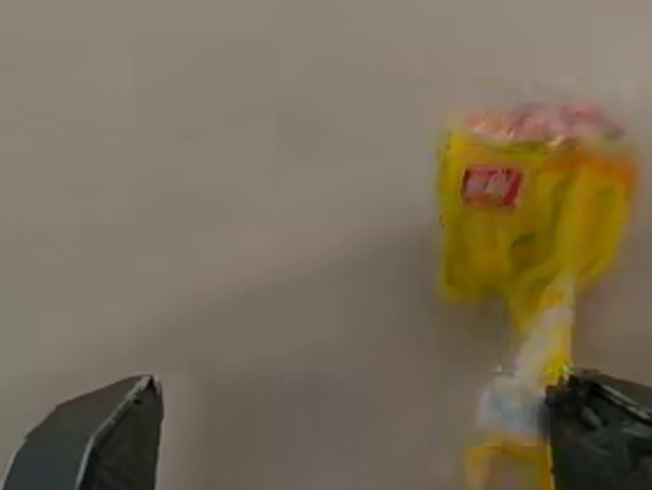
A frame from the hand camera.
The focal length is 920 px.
**For the log: distance between the yellow lollipop at (535, 220) and the point at (593, 114)? Report lengths in centimeters. Reply in plain English.**
Just about 2.0 centimeters.

**Looking at this photo, what's the depth of the point at (230, 424)? Report lengths in centimeters. Reply in plain English.**
11.3 centimeters.

**how far between the point at (262, 359) and the point at (525, 195)
Report lengths in centimeters. Reply in plain English.**
Looks like 3.9 centimeters.

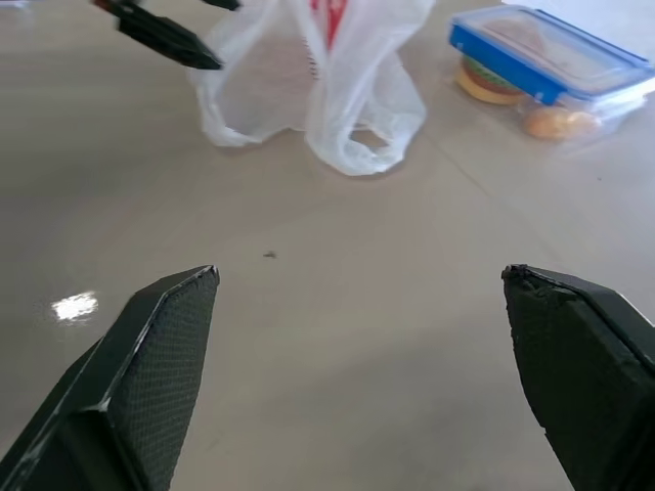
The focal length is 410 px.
**For the log: distance between the bag at (328, 82) and the point at (345, 25)? Report lengths in centimeters. Reply in plain English.**
Just about 5.9 centimeters.

**Looking at this photo, what's the depth of the bag at (328, 82)? Report lengths in centimeters. Reply in plain English.**
35.6 centimeters.

**how far between the point at (208, 315) and the point at (397, 183)
Report lengths in centimeters. Reply in plain English.**
Looks like 28.8 centimeters.

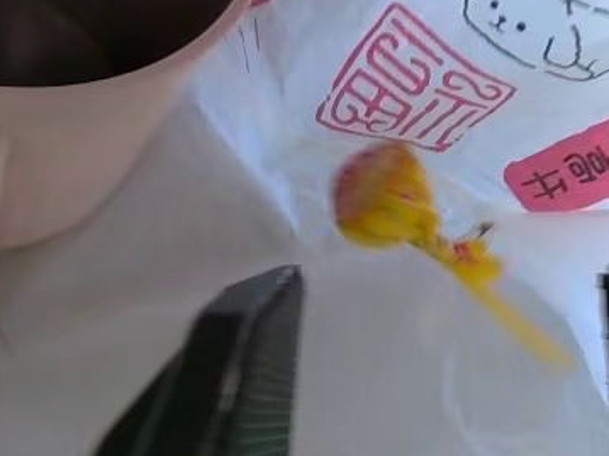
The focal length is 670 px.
**For the log: distance between the point at (504, 189) and the point at (396, 83)? Report lengths in centimeters. Reply in plain English.**
Just about 5.8 centimeters.

**Looking at this photo, what's the depth of the point at (321, 214)? Report lengths in centimeters. Reply in plain English.**
23.5 centimeters.

**how far between the point at (358, 46) and the point at (502, 194)
Report lengths in centimeters. Reply in plain English.**
Looks like 7.7 centimeters.

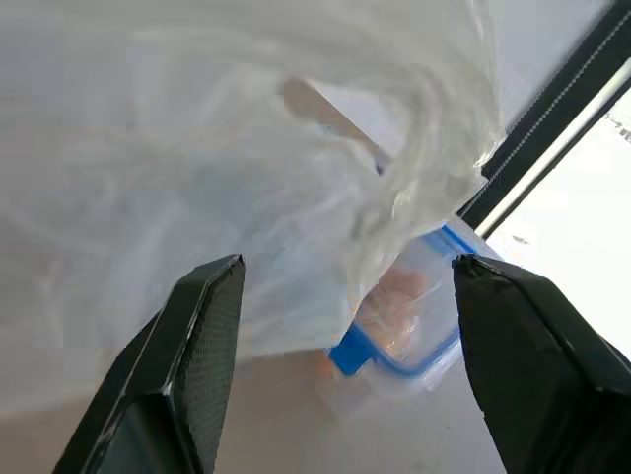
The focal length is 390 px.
**For the log: distance between the point at (191, 367) and the point at (210, 422)? Report lengths in centimeters. Reply in plain English.**
Just about 1.6 centimeters.

**Looking at this photo, what's the depth of the point at (210, 422)? Report lengths in centimeters. Reply in plain English.**
7.1 centimeters.

**how far between the point at (480, 293) and the point at (515, 274)
Report lengths in centimeters. Reply in plain English.**
Looks like 0.9 centimeters.

